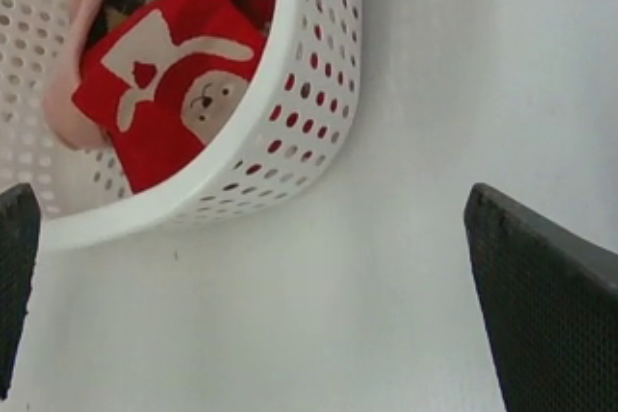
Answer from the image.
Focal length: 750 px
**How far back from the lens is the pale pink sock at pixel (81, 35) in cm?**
Around 38.0cm

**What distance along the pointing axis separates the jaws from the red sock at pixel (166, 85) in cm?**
Around 13.7cm

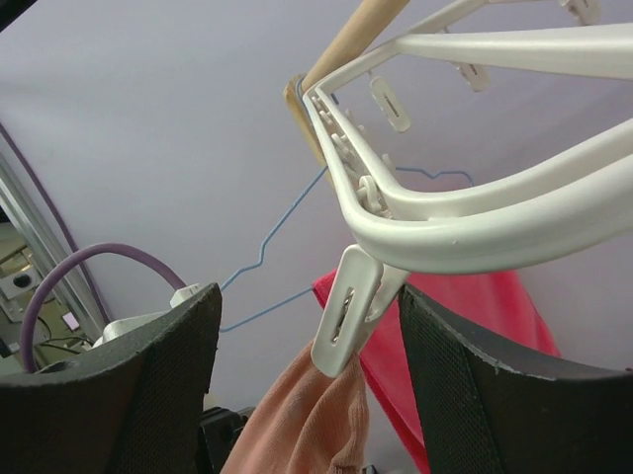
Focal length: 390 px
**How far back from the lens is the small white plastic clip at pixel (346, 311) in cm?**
Around 14.6cm

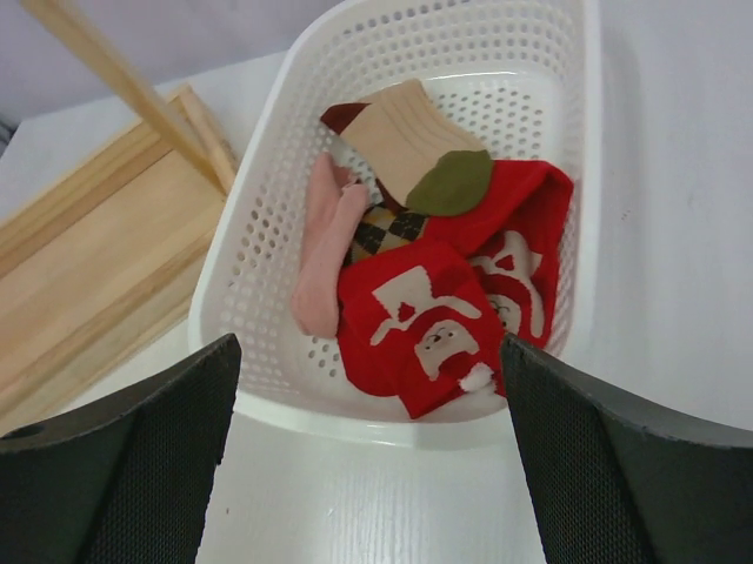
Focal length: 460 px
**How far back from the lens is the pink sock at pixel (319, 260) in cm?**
Around 32.8cm

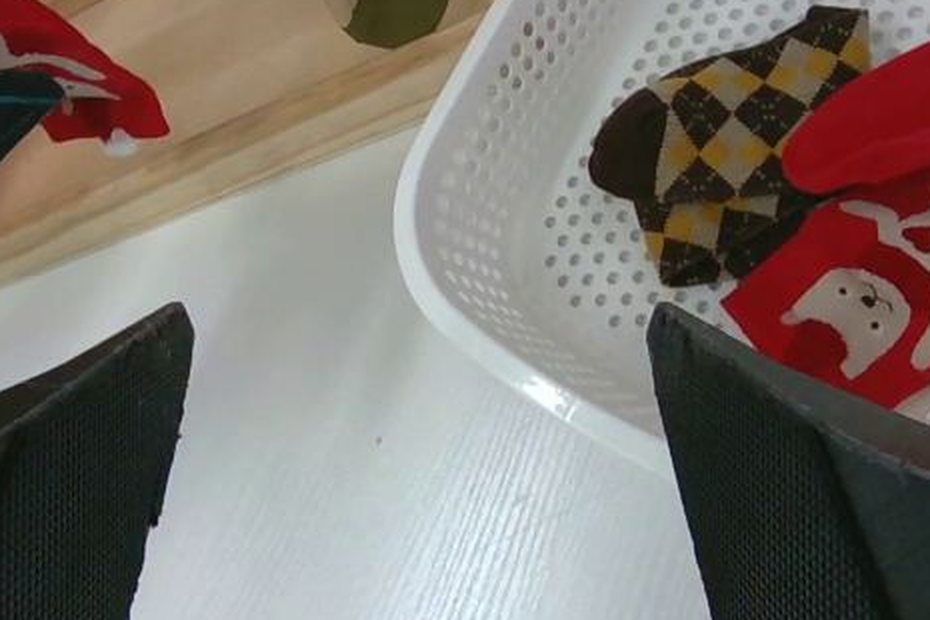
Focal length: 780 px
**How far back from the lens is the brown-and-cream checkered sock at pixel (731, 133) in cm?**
Around 34.8cm

